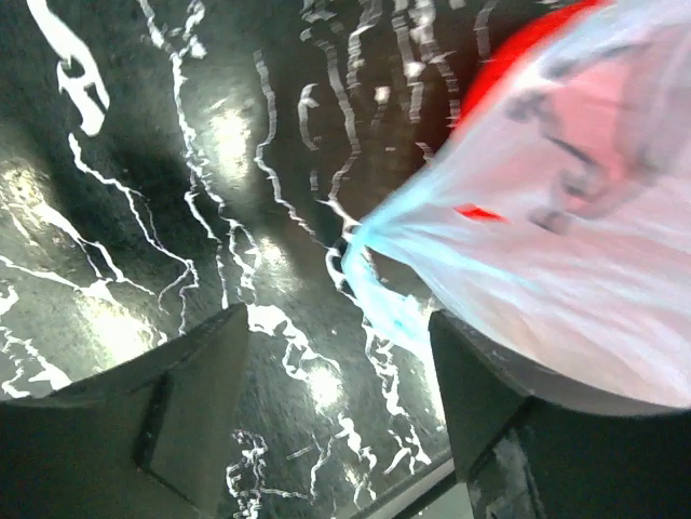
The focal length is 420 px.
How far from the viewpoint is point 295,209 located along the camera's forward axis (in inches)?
7.73

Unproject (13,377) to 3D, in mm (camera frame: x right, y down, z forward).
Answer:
(-131, 45, 163)

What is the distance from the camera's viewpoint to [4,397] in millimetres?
163

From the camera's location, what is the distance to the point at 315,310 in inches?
8.66

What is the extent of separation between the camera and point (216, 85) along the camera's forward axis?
0.164 m

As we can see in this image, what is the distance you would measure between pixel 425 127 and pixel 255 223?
100mm

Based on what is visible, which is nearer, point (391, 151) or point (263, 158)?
point (263, 158)

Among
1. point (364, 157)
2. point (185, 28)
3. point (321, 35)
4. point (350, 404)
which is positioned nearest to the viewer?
point (185, 28)

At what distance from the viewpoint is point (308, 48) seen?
176mm

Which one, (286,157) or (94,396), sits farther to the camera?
(286,157)

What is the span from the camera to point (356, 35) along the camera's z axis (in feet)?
0.603

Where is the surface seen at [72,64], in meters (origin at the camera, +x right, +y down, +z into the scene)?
(-0.093, -0.068, 0.142)

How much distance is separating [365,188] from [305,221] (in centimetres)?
3.5

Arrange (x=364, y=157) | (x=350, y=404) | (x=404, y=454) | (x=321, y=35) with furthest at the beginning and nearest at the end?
(x=404, y=454) > (x=350, y=404) > (x=364, y=157) > (x=321, y=35)

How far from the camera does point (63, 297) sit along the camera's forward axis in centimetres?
16.2

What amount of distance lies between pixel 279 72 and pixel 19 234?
11.5cm

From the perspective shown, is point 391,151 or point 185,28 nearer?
point 185,28

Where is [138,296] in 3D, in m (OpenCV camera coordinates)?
(-0.087, 0.014, 0.176)

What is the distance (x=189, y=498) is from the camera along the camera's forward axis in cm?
9.6

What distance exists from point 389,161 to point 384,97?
3.0 centimetres

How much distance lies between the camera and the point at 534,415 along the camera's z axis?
0.070 metres

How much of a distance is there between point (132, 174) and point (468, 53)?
0.559 feet

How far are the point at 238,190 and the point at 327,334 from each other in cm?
9.2
